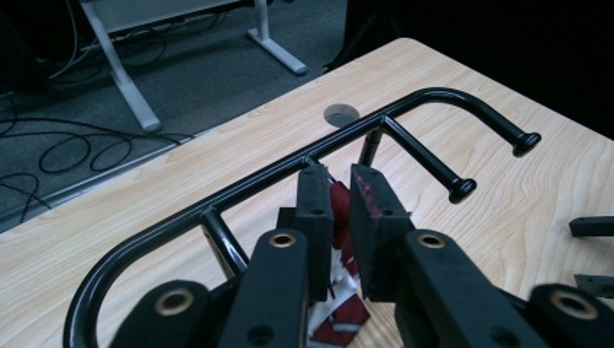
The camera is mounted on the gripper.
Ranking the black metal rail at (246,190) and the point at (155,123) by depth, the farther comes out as the point at (155,123).
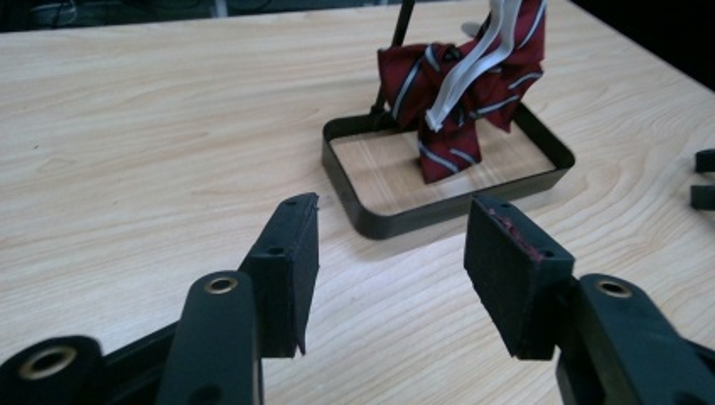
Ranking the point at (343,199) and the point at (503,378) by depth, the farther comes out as the point at (343,199).
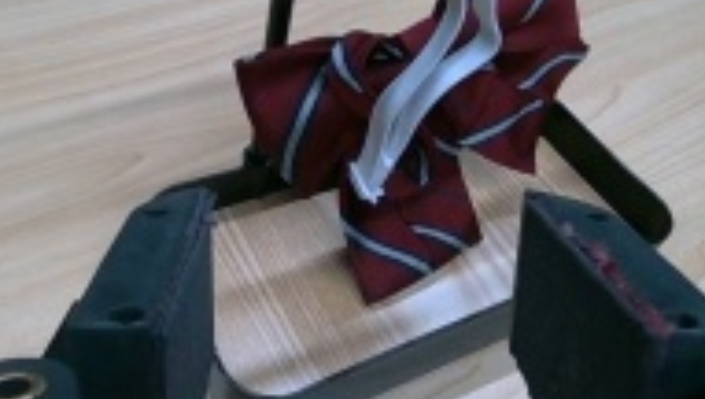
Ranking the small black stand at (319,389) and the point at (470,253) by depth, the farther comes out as the point at (470,253).
